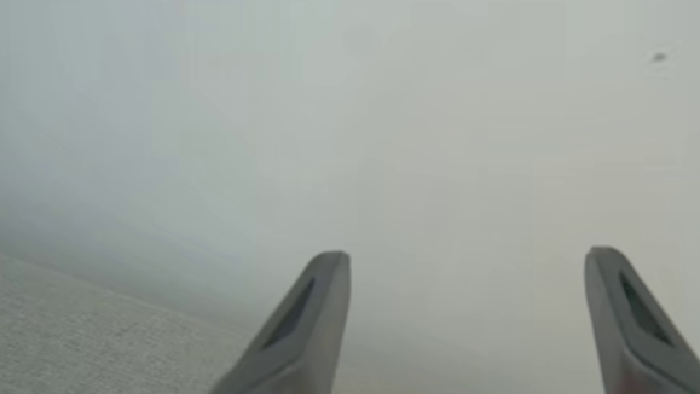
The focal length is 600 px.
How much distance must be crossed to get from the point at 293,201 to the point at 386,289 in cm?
9.2

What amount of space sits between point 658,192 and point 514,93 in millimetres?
118

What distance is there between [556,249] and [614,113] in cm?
10.4

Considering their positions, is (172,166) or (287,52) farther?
(172,166)

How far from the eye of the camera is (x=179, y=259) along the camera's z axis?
47.0cm

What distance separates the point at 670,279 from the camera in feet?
1.259

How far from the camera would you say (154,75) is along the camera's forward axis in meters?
0.411

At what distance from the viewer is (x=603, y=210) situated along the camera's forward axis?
14.77 inches

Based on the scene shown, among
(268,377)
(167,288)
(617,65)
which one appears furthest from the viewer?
(167,288)

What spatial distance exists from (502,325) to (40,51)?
0.354m

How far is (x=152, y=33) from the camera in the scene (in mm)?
399

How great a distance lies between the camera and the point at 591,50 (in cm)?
33.6

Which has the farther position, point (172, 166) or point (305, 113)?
point (172, 166)

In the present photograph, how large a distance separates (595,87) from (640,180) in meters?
0.071

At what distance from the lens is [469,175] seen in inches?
15.30

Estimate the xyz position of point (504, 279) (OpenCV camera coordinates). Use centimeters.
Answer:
(11.1, 5.9, 41.6)

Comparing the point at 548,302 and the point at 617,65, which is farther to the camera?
the point at 548,302

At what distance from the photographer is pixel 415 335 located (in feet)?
1.490

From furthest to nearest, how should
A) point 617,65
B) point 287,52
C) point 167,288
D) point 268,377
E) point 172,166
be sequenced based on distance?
point 167,288, point 172,166, point 287,52, point 617,65, point 268,377

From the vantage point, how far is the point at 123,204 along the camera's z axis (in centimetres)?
45.9

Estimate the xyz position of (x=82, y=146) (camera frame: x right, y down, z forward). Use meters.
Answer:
(-0.174, -0.032, 0.446)

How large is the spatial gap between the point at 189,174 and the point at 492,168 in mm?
205

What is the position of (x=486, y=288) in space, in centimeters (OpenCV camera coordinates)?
(9.9, 6.6, 42.2)
